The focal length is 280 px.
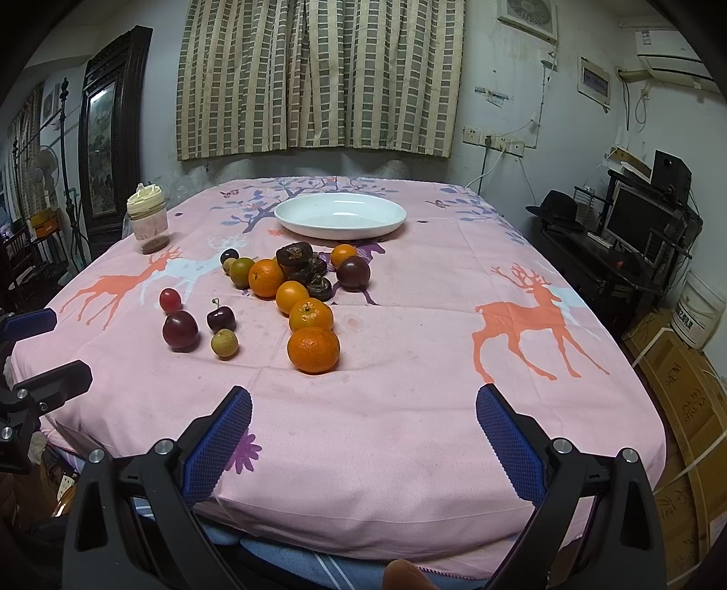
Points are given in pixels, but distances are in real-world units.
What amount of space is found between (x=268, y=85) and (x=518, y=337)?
1.373 m

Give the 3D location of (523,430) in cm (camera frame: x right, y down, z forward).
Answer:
(5.0, 3.8, 7.2)

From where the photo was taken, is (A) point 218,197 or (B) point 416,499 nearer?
(B) point 416,499

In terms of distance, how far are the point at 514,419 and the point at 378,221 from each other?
518 mm

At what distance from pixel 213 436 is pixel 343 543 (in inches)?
5.46

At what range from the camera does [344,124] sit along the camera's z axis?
3.473 ft

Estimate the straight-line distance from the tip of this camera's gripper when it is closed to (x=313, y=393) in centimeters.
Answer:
9.1

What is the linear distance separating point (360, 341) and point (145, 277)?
361mm

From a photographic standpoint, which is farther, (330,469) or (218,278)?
(218,278)

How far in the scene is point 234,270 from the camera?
323 mm

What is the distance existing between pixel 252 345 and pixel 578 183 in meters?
1.751

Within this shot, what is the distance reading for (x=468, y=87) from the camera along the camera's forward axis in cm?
97.3

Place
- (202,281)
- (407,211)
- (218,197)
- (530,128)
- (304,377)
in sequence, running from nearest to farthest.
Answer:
1. (304,377)
2. (202,281)
3. (407,211)
4. (218,197)
5. (530,128)

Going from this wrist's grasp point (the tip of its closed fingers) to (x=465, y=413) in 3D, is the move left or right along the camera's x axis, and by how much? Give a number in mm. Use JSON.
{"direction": "right", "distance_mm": 76}

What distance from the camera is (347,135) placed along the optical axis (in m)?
1.109

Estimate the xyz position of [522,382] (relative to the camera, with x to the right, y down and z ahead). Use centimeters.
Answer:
(14.8, 6.9, 22.7)

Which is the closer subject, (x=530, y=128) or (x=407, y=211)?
(x=407, y=211)

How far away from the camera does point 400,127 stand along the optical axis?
1.013 meters

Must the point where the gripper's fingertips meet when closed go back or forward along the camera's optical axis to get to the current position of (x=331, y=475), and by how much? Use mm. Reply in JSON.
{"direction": "forward", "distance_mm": 22}

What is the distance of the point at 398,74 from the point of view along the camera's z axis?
0.934 m

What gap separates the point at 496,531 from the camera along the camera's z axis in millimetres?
128

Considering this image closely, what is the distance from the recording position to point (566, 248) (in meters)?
0.983

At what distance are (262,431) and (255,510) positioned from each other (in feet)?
0.188

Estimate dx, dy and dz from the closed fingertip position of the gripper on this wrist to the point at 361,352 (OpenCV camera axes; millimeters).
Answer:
(-5, 3, 127)

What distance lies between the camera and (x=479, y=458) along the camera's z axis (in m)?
0.161

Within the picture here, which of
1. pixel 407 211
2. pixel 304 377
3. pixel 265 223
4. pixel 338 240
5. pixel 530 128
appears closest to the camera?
pixel 304 377

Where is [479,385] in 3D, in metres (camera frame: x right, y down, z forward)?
(0.100, 0.067, 0.225)
